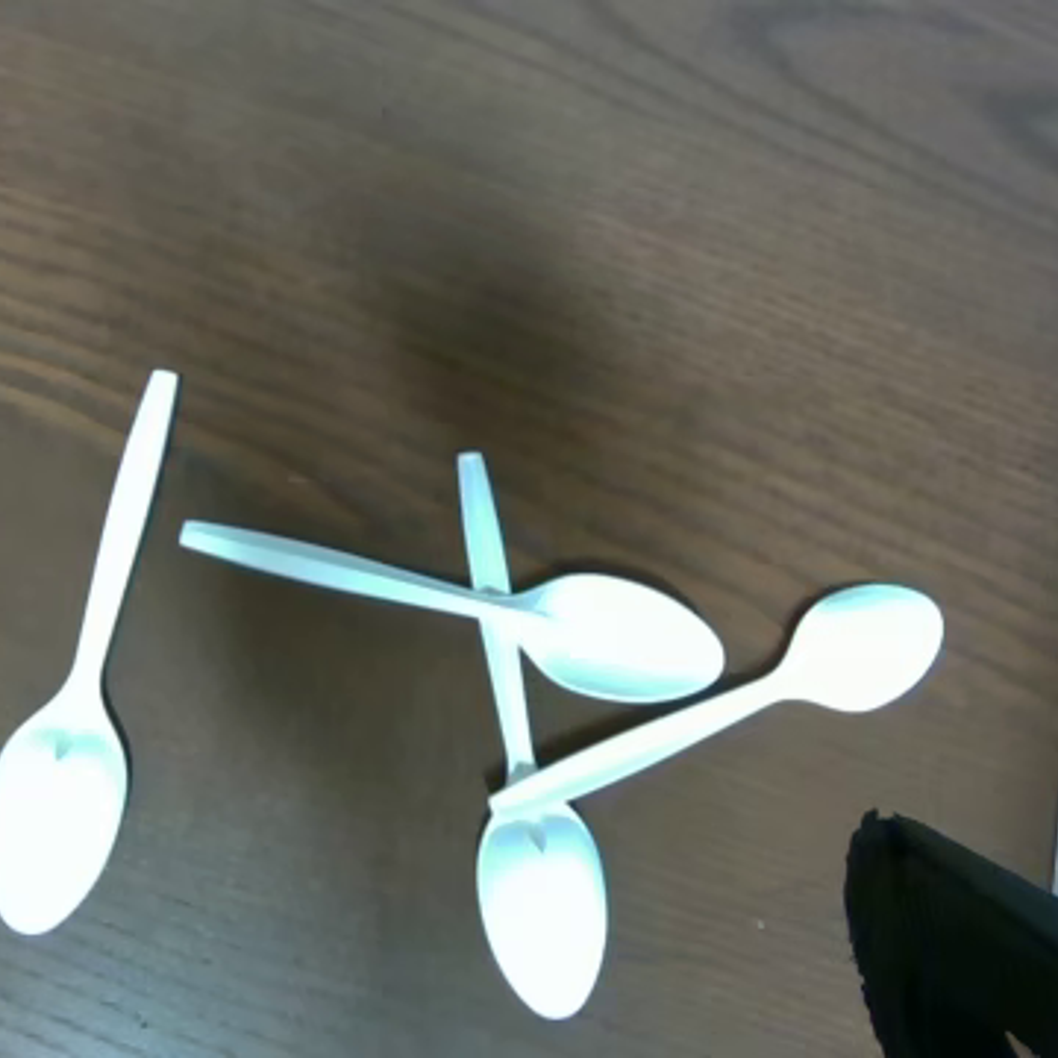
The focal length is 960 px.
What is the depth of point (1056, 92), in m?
0.390
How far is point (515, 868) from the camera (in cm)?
27.2
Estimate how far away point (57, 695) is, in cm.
27.8
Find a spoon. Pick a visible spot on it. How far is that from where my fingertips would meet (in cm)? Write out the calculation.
Where the fingertips would meet: pixel (379, 868), depth ≈ 9.5 cm
Spoon: pixel (60, 777), depth ≈ 26.5 cm
Ahead = object depth − fingertip depth = 26.5 − 9.5 = 17.0 cm
Right of the fingertips ≈ -9.1 cm
Down from the fingertips ≈ 3.5 cm
Straight-line distance = √(ahead² + right² + down²) = √(17.0² + (-9.1)² + 3.5²) = 19.6 cm
